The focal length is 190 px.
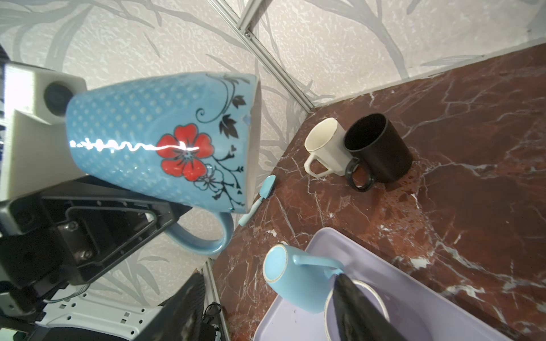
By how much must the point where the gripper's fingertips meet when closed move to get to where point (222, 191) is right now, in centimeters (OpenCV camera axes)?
(-2.1, -4.1, 0.3)

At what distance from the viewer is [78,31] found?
543 mm

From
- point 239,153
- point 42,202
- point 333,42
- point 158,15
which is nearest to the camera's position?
point 239,153

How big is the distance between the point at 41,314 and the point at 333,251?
1.701 ft

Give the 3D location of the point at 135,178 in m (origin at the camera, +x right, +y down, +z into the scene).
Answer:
(-0.070, 0.003, 0.104)

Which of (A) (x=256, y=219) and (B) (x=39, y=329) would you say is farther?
(A) (x=256, y=219)

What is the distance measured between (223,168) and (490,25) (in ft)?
1.783

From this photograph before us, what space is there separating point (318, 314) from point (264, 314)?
5.59 inches

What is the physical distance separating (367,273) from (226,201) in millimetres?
296

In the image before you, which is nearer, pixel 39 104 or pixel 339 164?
pixel 39 104

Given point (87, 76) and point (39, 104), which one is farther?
point (87, 76)

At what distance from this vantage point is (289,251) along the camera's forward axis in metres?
0.305

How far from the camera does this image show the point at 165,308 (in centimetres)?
7.0

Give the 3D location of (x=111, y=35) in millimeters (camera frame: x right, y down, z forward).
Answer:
(-460, -381, 573)

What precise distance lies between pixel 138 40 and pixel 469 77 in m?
0.838

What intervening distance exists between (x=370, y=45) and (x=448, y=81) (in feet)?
0.663

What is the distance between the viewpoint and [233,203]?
0.102 m

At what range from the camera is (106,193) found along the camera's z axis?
0.127 meters

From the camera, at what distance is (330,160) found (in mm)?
411

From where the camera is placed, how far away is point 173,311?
0.069m

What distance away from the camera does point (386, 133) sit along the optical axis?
30.7 cm

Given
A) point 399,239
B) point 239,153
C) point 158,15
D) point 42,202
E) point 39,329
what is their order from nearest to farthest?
point 239,153 → point 42,202 → point 399,239 → point 39,329 → point 158,15

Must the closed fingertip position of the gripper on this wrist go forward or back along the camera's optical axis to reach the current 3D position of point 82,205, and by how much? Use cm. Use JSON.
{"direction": "forward", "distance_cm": 3.1}

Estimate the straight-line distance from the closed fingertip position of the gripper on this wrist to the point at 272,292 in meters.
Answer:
0.385

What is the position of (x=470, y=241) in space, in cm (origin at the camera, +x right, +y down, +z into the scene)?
(25.0, 7.9, 23.4)

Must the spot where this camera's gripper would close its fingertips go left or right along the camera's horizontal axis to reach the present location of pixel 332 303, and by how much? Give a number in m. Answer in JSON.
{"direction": "right", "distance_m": 0.081}

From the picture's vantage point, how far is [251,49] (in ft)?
2.411
